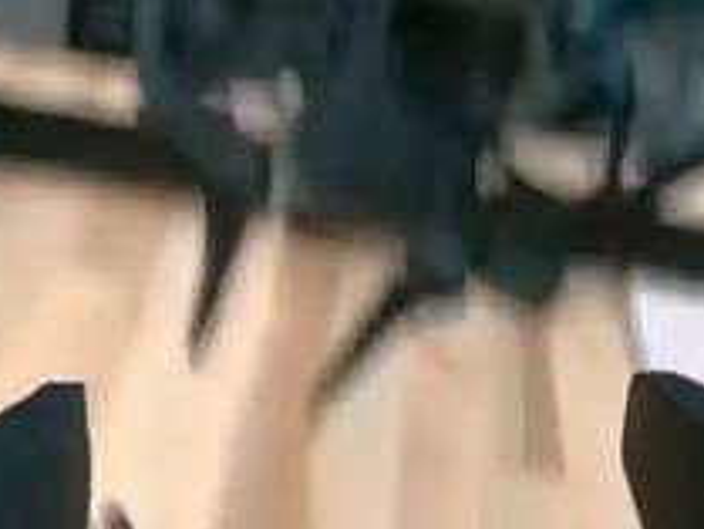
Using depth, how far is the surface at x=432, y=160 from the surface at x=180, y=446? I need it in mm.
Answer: 243
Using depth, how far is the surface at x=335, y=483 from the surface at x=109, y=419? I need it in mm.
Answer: 119
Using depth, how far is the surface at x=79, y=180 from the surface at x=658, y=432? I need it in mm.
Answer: 684
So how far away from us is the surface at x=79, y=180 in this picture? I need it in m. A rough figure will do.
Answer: 0.75
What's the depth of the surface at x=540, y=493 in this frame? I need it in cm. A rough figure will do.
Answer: 56
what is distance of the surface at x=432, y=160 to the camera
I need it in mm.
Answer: 371
